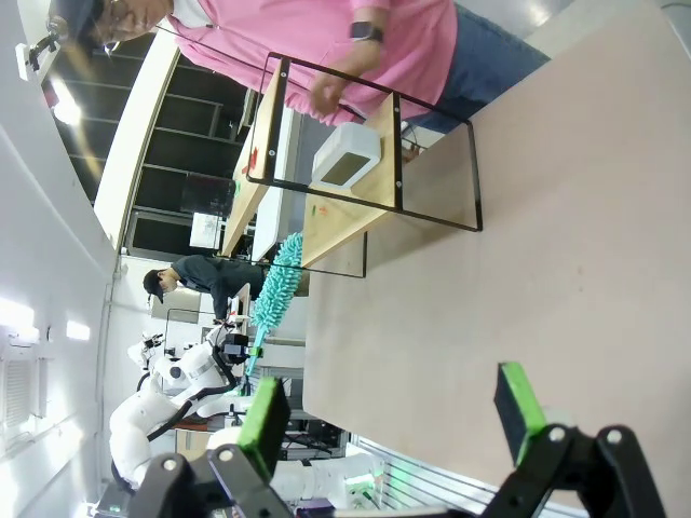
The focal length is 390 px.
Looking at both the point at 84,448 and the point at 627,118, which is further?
the point at 84,448

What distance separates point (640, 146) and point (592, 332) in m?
0.215

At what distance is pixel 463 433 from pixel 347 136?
1.538ft

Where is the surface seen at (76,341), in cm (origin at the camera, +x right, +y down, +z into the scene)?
(-280.5, 76.2, 325.9)

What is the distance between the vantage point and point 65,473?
2.658 meters

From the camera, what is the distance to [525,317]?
0.466 m

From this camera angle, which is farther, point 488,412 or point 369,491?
point 369,491

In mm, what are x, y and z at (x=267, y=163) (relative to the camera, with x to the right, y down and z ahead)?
(-99, -122, 445)

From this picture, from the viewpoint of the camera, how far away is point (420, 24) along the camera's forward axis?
608mm

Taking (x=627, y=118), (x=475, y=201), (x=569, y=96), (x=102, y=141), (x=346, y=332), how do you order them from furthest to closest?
(x=102, y=141), (x=346, y=332), (x=475, y=201), (x=569, y=96), (x=627, y=118)

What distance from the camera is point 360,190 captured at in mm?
614

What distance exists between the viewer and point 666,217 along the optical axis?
0.300 m

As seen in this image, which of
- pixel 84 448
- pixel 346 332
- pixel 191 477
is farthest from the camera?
pixel 84 448

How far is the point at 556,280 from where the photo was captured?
429mm

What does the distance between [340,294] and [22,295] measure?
8.617 feet

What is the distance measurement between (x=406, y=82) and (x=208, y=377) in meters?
1.021

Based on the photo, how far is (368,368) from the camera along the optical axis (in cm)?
83.7

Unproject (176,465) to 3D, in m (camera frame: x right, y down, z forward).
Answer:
(-0.048, 0.055, 0.091)

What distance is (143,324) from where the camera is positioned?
4.267m

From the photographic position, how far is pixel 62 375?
2873mm

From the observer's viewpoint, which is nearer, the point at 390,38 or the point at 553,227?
the point at 553,227

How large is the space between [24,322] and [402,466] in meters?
2.873

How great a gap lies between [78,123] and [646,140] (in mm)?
5818
